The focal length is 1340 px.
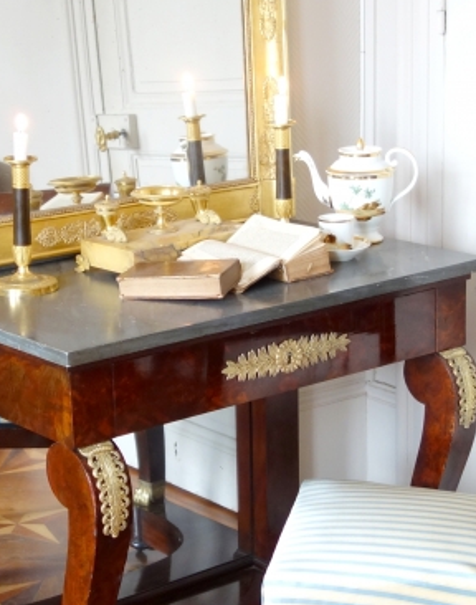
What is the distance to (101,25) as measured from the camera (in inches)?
96.2

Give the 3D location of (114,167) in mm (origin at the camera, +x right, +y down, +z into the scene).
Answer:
(-232, -254, 2506)

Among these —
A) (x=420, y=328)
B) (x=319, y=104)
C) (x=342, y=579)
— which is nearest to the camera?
(x=342, y=579)

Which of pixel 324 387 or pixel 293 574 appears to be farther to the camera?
pixel 324 387

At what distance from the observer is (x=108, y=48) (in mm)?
2458

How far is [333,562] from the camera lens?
2.11m

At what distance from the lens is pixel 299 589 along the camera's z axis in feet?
6.87

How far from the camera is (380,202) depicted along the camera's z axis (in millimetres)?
2585

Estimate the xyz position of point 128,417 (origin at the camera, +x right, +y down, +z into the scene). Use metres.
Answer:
(-0.17, 0.18, 2.06)

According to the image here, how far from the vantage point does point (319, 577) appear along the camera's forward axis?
2.09m

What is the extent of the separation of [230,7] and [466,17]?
49 cm

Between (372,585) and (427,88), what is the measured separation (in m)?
1.20

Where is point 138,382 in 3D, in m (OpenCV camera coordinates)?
(-0.15, 0.12, 2.06)

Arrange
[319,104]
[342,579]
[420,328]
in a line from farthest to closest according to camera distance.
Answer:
[319,104], [420,328], [342,579]

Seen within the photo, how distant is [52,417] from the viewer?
204 centimetres

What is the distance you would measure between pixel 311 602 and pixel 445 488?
0.55m

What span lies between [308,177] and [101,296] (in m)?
0.84

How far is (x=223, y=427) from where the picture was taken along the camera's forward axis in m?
2.81

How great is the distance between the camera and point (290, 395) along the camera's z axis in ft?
9.18

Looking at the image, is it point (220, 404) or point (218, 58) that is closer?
point (220, 404)

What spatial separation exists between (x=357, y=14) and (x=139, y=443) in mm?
1059

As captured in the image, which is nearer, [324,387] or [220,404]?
[220,404]

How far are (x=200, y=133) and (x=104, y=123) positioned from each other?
8.7 inches
